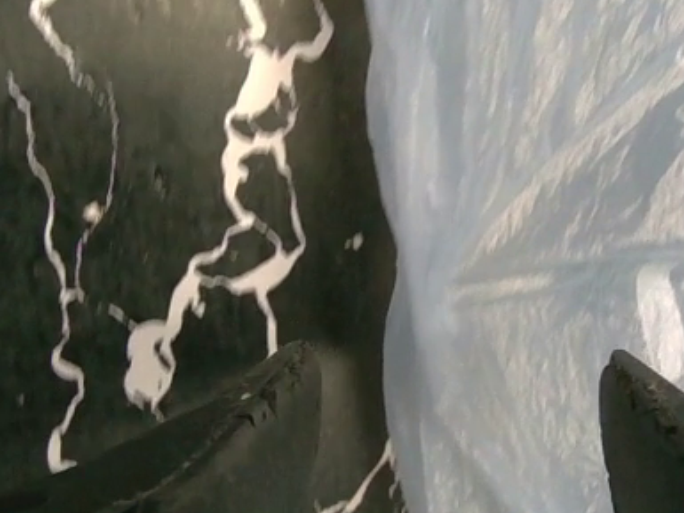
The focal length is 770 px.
**Which sits further from the lens, the spot at pixel (71,13) or the spot at pixel (246,490)?**
I think the spot at pixel (71,13).

**Give the depth of the spot at pixel (134,235) relative to the camera.**
The spot at pixel (134,235) sits about 18.6 cm away.

**Range to the spot at pixel (256,474)?**
11.0 cm.

**How much distance lies between the spot at pixel (71,13) and the spot at pixel (308,2), point to point?**
5.0 cm or so.

